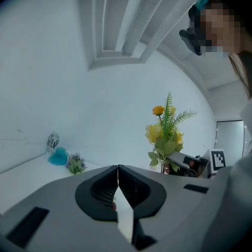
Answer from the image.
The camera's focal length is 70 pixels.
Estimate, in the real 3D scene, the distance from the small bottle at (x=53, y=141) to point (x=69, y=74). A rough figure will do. 19 in
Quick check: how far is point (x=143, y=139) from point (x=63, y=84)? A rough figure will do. Just about 32 in.
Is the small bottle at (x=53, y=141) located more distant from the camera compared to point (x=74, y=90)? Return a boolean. False
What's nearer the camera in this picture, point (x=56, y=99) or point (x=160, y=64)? Point (x=56, y=99), it seems.
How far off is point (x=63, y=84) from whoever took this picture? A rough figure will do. About 14 in.
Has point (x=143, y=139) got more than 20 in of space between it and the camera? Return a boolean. True
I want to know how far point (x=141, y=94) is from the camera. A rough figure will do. Its depth is about 29 in.
